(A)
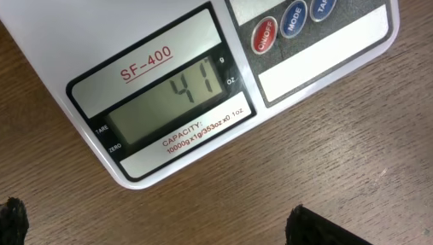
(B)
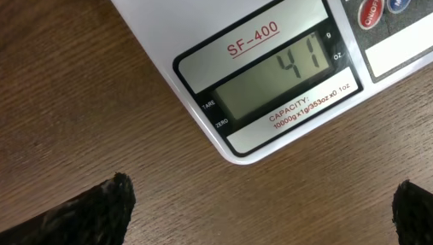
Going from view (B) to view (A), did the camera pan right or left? Right.
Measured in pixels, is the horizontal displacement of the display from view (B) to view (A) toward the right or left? Left.
